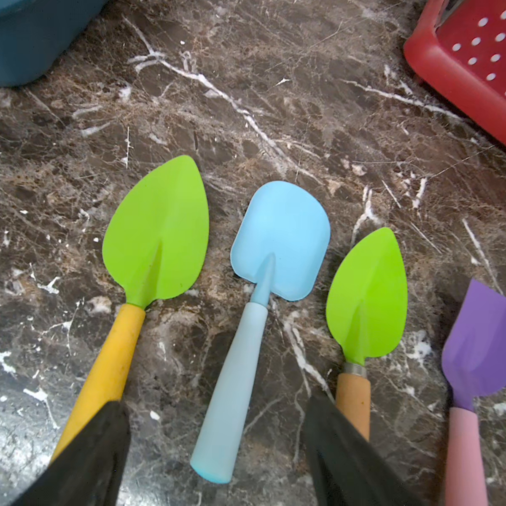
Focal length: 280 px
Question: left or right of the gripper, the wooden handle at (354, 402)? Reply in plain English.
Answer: Horizontally, the wooden handle at (354, 402) is offset from the gripper to the right.

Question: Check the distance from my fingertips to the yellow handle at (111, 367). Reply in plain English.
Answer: The yellow handle at (111, 367) is located 97 mm from the end effector's fingertips.

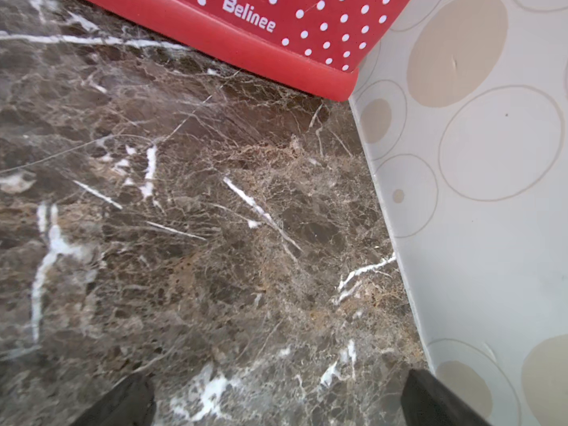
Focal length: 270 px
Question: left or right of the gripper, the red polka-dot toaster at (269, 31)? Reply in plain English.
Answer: Horizontally, the red polka-dot toaster at (269, 31) is offset from the gripper to the left.

